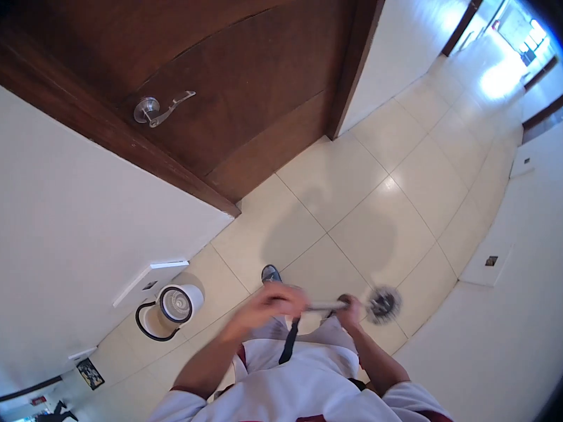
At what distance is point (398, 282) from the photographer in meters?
1.20

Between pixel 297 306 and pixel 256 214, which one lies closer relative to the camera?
pixel 297 306

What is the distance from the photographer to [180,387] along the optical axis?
26.7cm

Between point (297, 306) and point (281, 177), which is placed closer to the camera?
point (297, 306)

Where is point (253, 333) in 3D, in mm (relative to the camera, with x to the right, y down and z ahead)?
(-81, 370, 574)

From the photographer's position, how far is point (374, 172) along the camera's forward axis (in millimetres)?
1310

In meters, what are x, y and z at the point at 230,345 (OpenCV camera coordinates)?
(-0.085, 0.230, 0.312)

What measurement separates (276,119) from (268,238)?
687 mm

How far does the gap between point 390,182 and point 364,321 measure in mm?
909

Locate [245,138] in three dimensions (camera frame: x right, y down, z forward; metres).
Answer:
(-0.138, -0.284, 0.811)

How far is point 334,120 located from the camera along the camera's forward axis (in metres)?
1.26

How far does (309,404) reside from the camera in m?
0.21

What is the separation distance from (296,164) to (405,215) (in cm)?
79.4

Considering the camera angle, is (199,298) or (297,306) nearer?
(297,306)

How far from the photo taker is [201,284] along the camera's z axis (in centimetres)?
124.5

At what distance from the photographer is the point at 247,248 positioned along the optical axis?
1247mm

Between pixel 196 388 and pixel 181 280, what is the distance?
42.42 inches

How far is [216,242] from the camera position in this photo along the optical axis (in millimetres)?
1270

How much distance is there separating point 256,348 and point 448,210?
150.1cm

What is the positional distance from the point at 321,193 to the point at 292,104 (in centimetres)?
62.7

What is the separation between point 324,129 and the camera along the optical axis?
1.31 m
